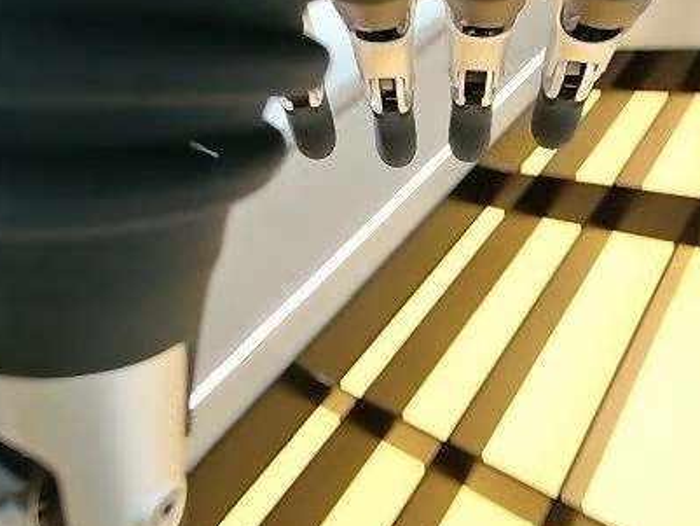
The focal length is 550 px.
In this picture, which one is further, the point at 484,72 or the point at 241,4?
the point at 484,72

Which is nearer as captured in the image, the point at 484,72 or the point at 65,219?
the point at 65,219

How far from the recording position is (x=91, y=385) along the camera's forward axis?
78 mm

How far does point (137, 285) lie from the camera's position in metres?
0.073

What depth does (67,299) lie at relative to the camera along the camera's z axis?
0.071 meters

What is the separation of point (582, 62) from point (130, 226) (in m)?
0.113

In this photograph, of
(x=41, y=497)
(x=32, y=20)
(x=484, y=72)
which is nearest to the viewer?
(x=32, y=20)

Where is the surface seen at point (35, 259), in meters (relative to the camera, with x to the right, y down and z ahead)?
(-0.037, 0.000, 0.068)

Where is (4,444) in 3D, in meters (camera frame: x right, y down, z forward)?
(-0.049, 0.026, 0.081)

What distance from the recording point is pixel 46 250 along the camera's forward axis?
6.8 centimetres

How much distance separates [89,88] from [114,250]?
0.019 meters

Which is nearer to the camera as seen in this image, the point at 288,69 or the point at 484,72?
the point at 288,69

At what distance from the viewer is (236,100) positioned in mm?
69

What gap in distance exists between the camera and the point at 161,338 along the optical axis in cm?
7.9

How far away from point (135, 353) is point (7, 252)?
2.0 centimetres

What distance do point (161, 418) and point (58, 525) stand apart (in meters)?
0.021

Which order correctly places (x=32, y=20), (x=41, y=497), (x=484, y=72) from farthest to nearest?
(x=484, y=72), (x=41, y=497), (x=32, y=20)

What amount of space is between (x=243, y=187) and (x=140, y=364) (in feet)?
0.096

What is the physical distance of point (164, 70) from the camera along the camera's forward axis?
0.209ft

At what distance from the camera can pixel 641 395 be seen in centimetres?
79.6

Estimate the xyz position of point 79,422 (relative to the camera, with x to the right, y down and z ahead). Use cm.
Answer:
(-3.7, 2.2, 7.9)

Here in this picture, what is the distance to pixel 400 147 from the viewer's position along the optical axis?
0.586ft
